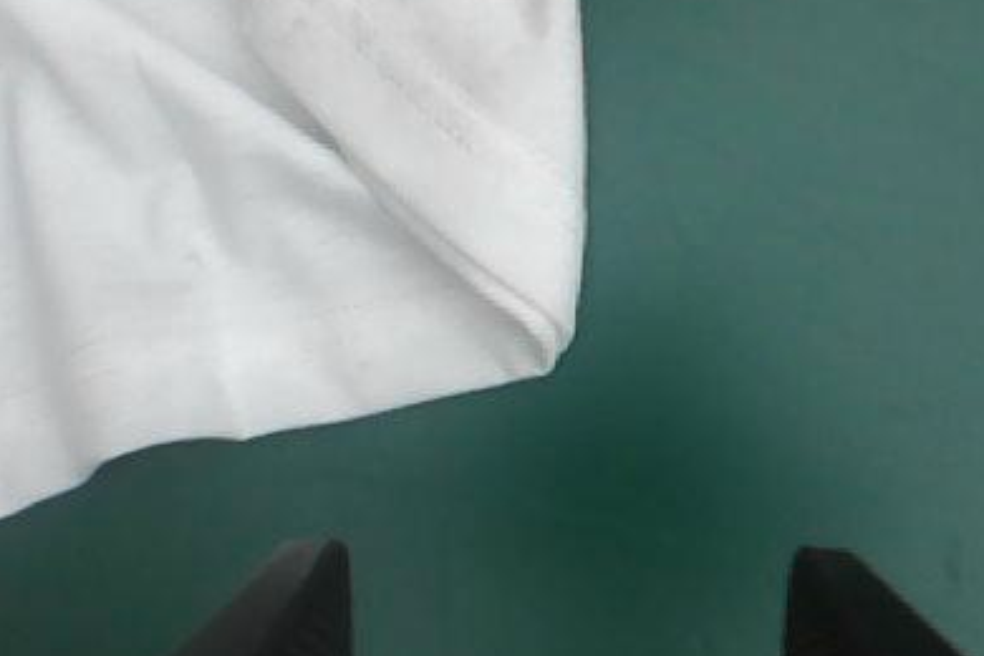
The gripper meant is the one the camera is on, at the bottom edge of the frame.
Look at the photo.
Measured from the fingertips, the white T-shirt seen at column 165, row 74 is 15.8 cm away.
